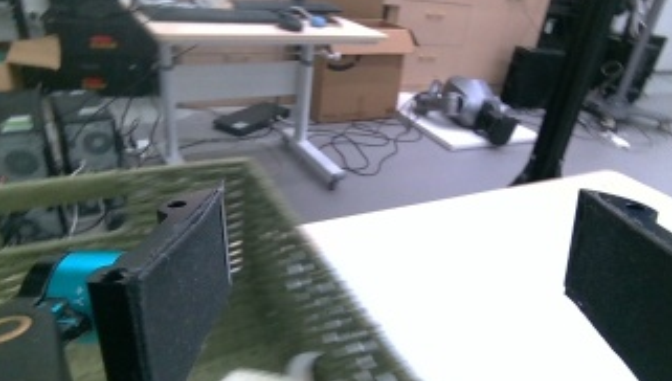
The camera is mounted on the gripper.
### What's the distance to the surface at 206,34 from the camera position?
1.331 meters

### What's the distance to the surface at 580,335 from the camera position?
0.393 meters

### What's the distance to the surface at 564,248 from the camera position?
0.516 meters

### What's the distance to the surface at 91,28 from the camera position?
2.353 meters

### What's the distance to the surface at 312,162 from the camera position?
2.015 meters

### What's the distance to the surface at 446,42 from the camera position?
3.085 meters

